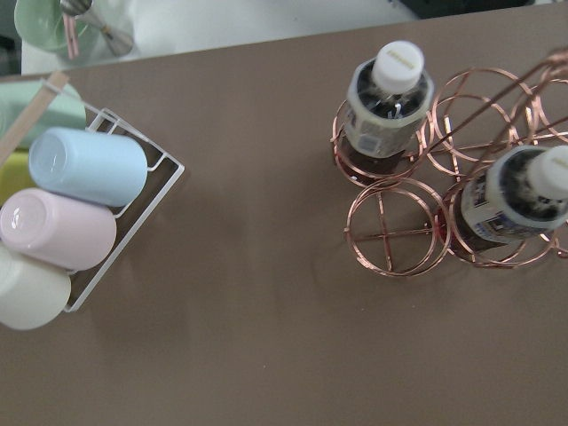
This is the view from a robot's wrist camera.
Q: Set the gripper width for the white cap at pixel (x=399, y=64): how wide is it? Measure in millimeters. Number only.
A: 35
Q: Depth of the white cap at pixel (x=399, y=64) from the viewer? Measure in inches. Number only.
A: 12
